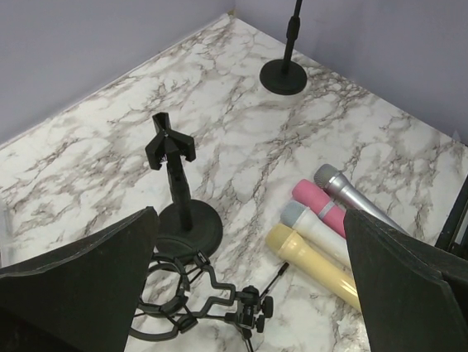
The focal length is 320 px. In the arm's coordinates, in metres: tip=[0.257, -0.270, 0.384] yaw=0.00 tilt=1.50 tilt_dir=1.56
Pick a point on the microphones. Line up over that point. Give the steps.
Microphones: at (314, 224)
Going straight down, the gripper lands at: (237, 313)
Offset right in the image ≈ 0.118 m
Offset up in the image ≈ 0.171 m
Image right, in the arm's axes = (cos(yaw), sin(yaw)) = (cos(0.00), sin(0.00)) = (1.000, 0.000)
Image up, in the arm's axes = (-sin(yaw), cos(yaw)) = (0.000, 1.000)
Move = offset right · image right + offset up · image up = 0.118 · (1.000, 0.000) + 0.171 · (0.000, 1.000) = (0.118, 0.171) m
Target = tip + move = (0.257, -0.270) + (0.118, 0.171) = (0.375, -0.099) m
Distance to move = √(0.118² + 0.171²) = 0.208 m
Lined up before the move (within 0.02 m)? 0.208 ≥ 0.02, so no
